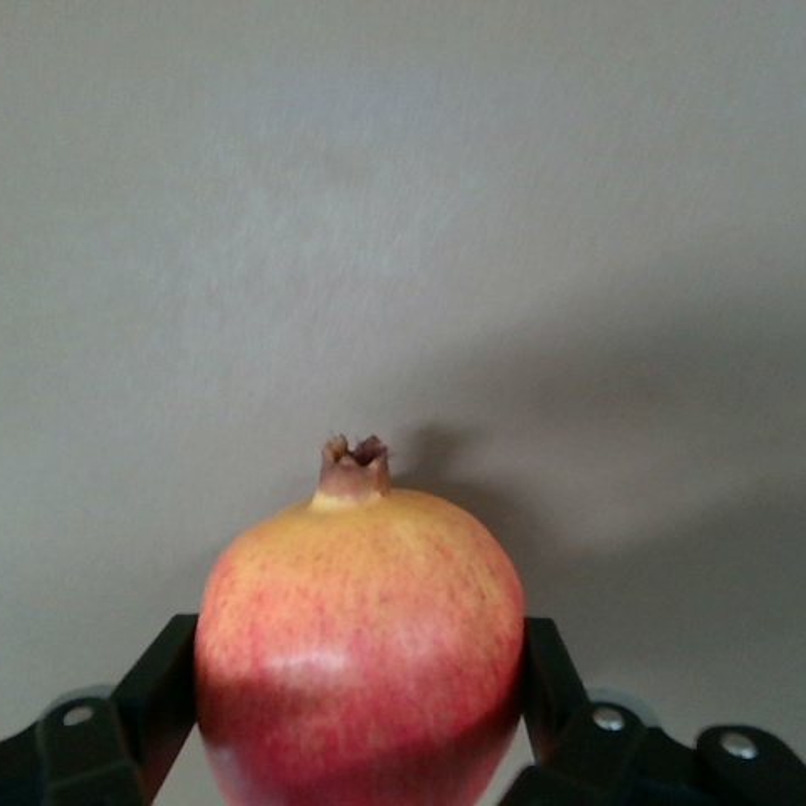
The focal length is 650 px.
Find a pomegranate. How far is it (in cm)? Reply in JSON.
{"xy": [360, 645], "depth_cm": 11.2}
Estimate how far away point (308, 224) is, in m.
0.179
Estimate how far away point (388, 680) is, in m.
0.111
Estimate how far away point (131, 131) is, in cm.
18.4
